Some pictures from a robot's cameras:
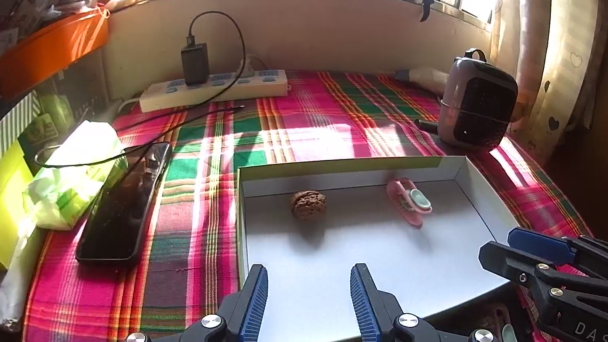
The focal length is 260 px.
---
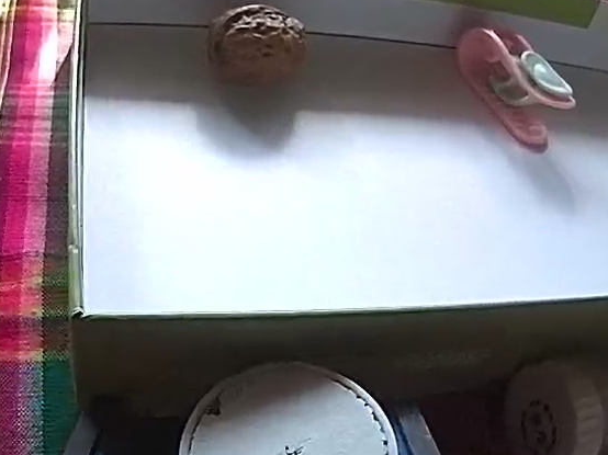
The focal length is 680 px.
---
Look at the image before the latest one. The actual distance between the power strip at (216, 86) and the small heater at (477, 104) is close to 15.2 inches.
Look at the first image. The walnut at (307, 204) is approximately 1.1 inches in width.
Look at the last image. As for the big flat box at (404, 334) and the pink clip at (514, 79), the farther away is the pink clip.
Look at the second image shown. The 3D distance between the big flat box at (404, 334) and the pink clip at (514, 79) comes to 5.5 inches.
